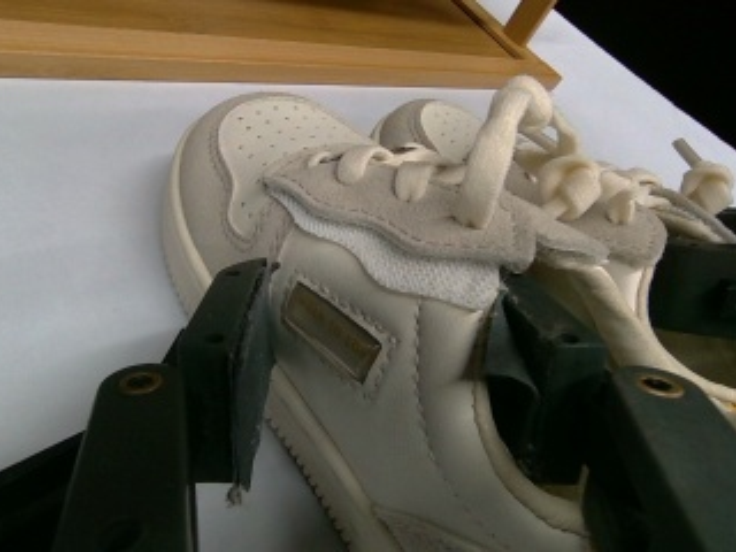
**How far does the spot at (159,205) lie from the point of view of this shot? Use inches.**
6.0 in

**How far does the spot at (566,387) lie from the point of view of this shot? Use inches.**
2.9 in

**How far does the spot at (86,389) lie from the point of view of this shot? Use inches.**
4.4 in

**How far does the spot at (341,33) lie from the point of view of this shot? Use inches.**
10.6 in

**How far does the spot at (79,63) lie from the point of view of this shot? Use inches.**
6.7 in

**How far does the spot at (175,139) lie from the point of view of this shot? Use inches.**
6.9 in

